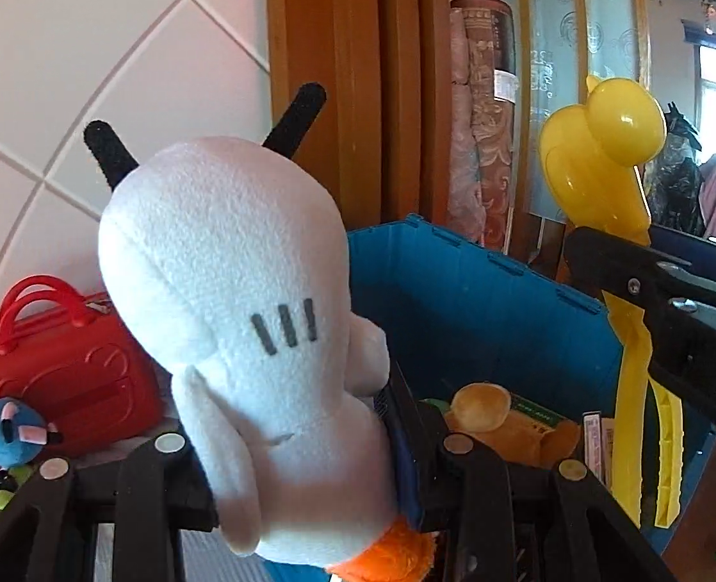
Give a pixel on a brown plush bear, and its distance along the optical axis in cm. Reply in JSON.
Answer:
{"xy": [484, 405], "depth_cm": 27.7}

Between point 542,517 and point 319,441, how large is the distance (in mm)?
55

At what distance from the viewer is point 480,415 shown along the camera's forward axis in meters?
0.275

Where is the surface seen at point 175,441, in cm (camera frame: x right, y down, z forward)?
(-4.0, 3.5, 7.7)

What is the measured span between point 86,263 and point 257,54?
1.660 ft

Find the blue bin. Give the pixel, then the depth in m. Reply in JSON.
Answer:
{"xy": [479, 297], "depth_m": 0.537}

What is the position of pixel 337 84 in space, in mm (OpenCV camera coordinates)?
(-31, -390, 675)

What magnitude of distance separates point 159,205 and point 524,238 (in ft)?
4.875

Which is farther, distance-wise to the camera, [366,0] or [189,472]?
[366,0]

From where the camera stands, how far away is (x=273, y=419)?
8.1 cm

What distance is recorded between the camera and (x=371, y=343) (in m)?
0.103

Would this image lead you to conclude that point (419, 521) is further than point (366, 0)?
No

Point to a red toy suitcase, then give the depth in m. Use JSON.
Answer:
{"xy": [68, 380], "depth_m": 0.439}

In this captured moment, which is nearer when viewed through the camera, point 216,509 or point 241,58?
point 216,509

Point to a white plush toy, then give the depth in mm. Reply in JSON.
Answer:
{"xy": [240, 307], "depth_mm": 75}

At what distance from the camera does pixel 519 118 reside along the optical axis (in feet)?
3.746

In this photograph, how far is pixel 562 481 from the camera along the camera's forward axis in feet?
0.232

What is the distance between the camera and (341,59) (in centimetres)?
65.0

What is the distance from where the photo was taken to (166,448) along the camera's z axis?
0.075 metres

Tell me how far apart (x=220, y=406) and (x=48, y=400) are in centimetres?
54.9

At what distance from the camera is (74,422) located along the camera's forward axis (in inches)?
18.01
